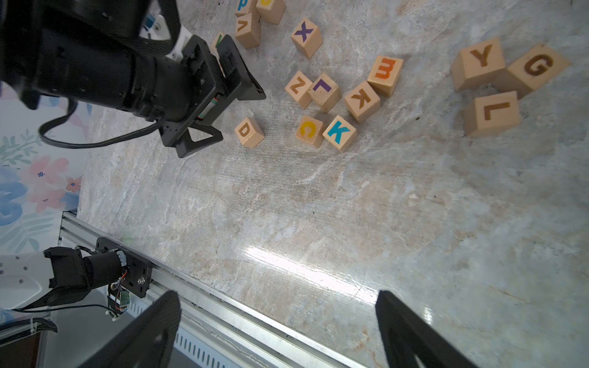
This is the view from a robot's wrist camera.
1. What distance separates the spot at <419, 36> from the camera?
9.9 inches.
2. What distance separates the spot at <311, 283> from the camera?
11.4 inches.
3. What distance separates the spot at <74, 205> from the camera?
24.1 inches.
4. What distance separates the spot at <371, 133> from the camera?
10.5 inches.
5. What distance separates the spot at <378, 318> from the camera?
3.7 inches.
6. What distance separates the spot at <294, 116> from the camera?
12.3 inches.
